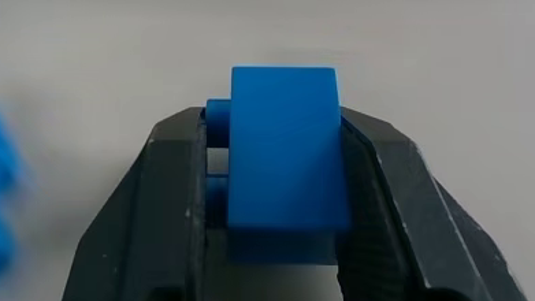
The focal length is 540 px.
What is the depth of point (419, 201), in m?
0.066
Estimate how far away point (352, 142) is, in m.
0.079
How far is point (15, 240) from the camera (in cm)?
10.1
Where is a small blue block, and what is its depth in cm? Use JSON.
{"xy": [281, 158], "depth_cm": 8.3}
